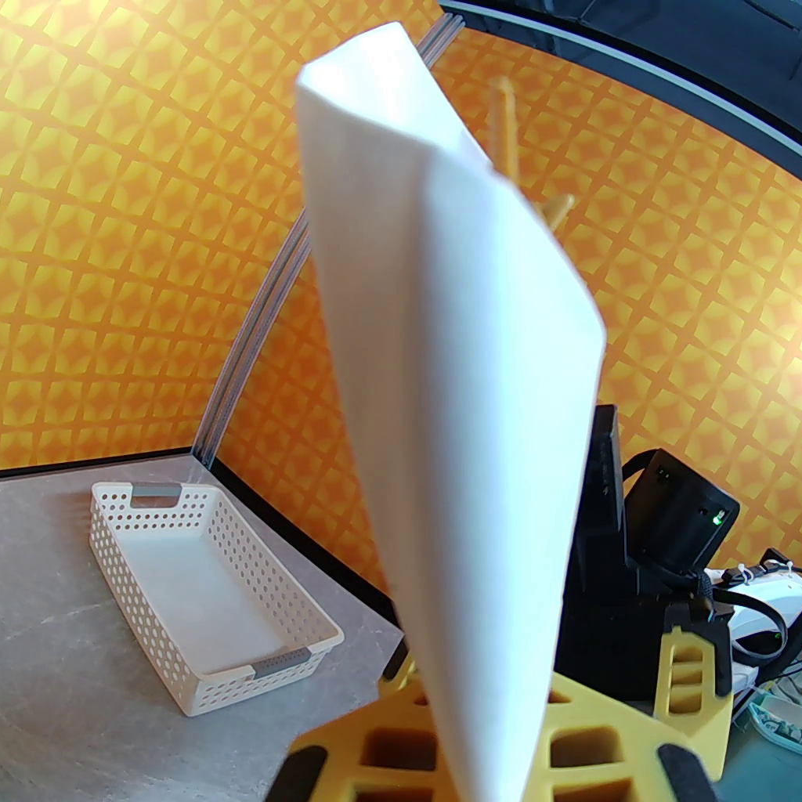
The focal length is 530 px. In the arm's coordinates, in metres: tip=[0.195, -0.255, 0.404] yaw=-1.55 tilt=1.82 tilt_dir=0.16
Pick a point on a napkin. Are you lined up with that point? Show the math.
Napkin: pixel (460, 377)
Going straight down, the gripper lands: below the picture
Offset right in the picture: about -0.027 m
Offset up in the picture: about -0.040 m, ignoring height (the point only appears above the landing spot because of the viewpoint)
Picture right, in the arm's axes = (cos(yaw), sin(yaw)) = (cos(-1.55), sin(-1.55)) = (0.021, -1.000)
Picture up, in the arm's axes = (-sin(yaw), cos(yaw)) = (1.000, 0.021)
Move = offset right * picture right + offset up * picture up = -0.027 * (0.021, -1.000) + (-0.040) * (1.000, 0.021) = (-0.041, 0.026) m
New position = tip + move = (0.195, -0.255) + (-0.041, 0.026) = (0.154, -0.229) m
Distance to move = sqrt((-0.041)^2 + 0.026^2) = 0.049 m
Lined up (within 0.02 m)? 0.049 >= 0.02, so no
